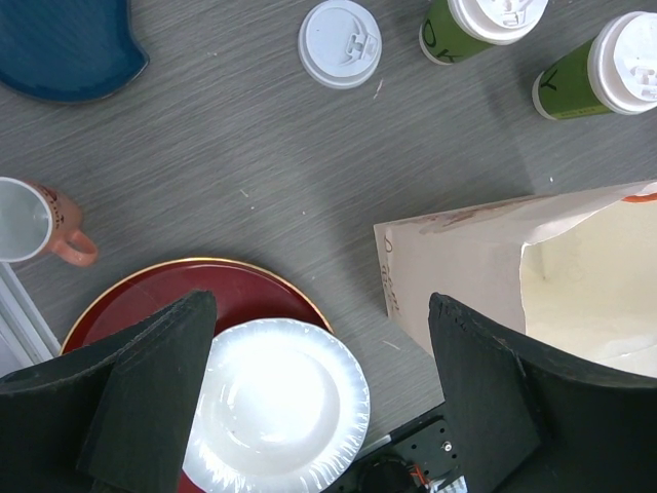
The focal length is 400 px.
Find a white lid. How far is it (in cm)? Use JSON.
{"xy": [339, 35], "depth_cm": 41.5}
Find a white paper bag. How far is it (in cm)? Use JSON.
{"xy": [559, 267], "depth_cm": 47.4}
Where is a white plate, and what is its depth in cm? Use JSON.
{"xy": [281, 418], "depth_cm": 44.5}
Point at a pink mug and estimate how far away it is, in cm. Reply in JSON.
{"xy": [39, 218], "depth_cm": 39.1}
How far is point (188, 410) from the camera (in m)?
0.120
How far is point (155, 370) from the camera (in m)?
0.096
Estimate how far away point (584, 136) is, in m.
0.489
